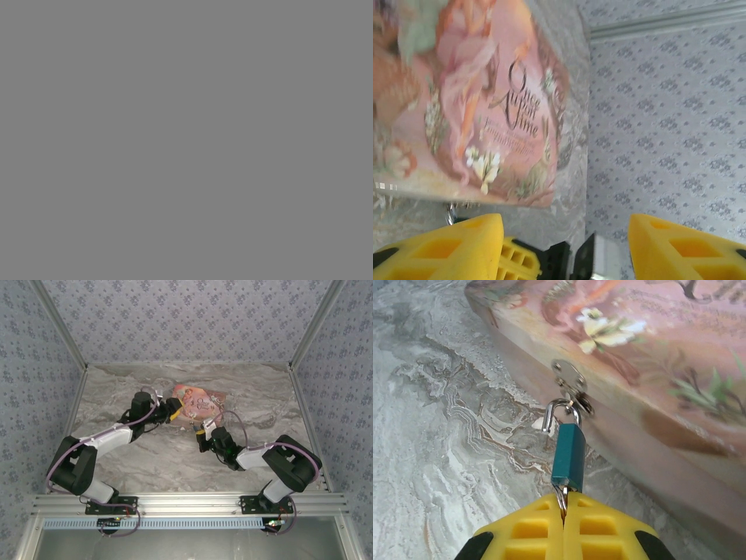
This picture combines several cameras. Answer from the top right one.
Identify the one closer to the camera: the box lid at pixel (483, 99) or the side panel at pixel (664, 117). the box lid
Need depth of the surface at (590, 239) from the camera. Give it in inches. about 7.8in
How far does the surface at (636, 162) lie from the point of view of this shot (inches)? about 27.8in
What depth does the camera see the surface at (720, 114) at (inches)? about 24.6in
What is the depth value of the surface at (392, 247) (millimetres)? about 65mm
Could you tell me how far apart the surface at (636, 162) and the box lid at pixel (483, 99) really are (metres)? about 0.620m
